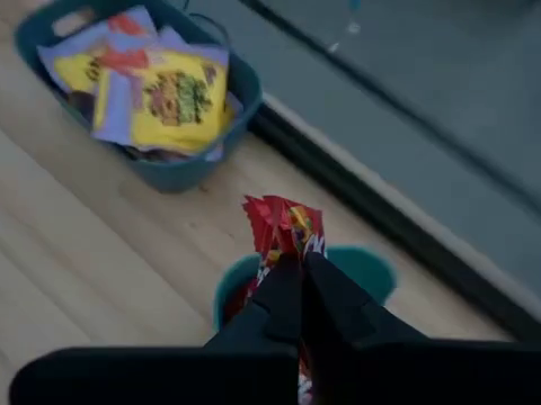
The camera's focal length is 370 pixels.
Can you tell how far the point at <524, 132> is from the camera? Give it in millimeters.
Roughly 1192 mm.
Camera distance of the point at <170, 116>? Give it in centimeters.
23.1 cm.
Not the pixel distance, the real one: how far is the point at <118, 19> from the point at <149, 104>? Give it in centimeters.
Looks like 8.7 cm.
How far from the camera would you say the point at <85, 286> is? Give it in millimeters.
Depth: 229 mm.
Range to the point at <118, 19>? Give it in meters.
Depth: 0.263 m.
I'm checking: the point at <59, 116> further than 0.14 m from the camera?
yes
